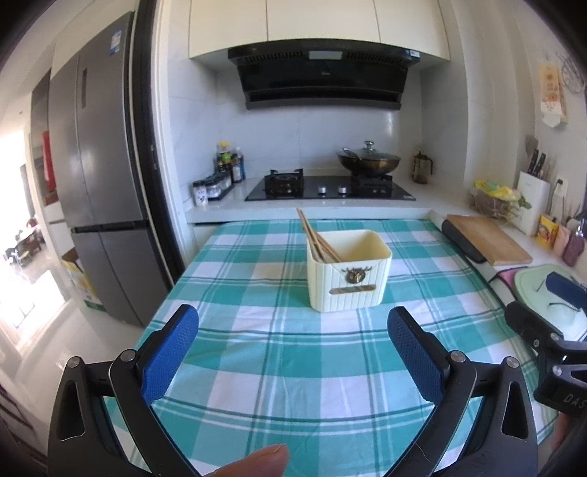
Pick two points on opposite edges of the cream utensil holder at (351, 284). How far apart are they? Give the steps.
Physical size: about 17.8 cm
Edges: (347, 230), (351, 309)
Size in pixels = sqrt((351 - 347)^2 + (309 - 230)^2) = 79 px
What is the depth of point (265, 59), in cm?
82.2
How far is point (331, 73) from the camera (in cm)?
91.4
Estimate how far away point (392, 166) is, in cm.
95.1
